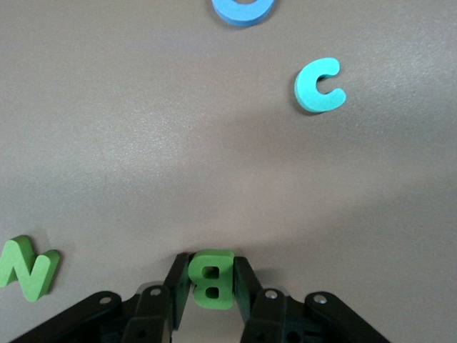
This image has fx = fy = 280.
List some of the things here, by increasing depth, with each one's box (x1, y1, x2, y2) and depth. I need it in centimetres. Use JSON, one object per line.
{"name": "blue foam letter", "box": [212, 0, 274, 27], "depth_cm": 13.1}
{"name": "blue foam letter", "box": [295, 57, 346, 113], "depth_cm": 13.2}
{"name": "green letter N", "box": [0, 236, 60, 302], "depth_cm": 15.9}

